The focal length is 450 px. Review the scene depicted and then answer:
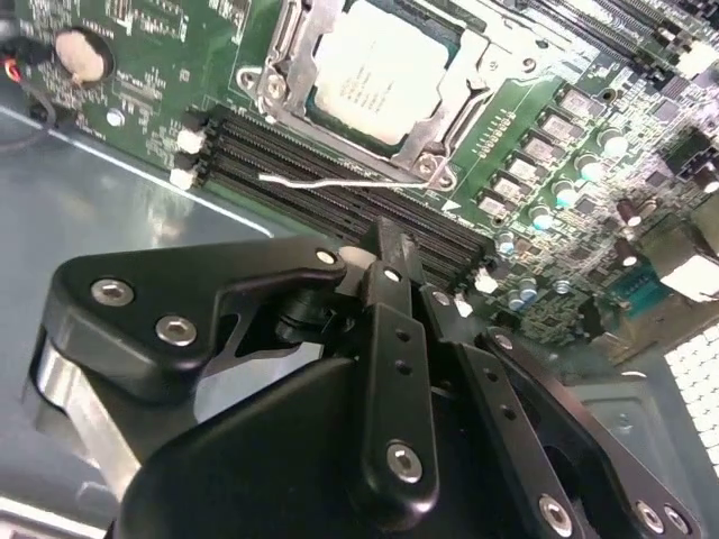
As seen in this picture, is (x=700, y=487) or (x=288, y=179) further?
(x=288, y=179)

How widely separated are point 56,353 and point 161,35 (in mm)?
157

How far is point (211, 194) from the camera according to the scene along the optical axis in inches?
8.83

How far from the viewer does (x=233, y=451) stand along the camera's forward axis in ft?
0.199

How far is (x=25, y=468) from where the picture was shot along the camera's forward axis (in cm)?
11.7

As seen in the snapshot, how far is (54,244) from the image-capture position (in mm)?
172

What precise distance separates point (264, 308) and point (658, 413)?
17.5 centimetres

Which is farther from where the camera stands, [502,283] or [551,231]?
[502,283]

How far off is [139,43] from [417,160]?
12.5 cm

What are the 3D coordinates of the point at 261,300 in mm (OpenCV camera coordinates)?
(-21, 7, 96)

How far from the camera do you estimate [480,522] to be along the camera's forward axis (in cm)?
6.7

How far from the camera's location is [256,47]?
0.176 m

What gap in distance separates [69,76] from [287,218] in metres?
0.115

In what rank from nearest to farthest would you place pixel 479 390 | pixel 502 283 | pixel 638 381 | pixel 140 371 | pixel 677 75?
1. pixel 140 371
2. pixel 479 390
3. pixel 677 75
4. pixel 638 381
5. pixel 502 283

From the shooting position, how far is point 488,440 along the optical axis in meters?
0.077

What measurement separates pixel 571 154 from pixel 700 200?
0.197ft

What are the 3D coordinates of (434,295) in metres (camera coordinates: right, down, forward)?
(0.021, 0.008, 0.125)

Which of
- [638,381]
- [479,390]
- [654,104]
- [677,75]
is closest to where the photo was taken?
[479,390]

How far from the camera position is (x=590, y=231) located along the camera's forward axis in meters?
0.206

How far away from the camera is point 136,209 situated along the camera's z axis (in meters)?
0.201

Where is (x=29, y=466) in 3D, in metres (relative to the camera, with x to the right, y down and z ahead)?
(-0.088, 0.054, 0.119)

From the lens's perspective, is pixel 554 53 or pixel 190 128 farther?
pixel 190 128

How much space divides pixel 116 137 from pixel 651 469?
27.3 cm
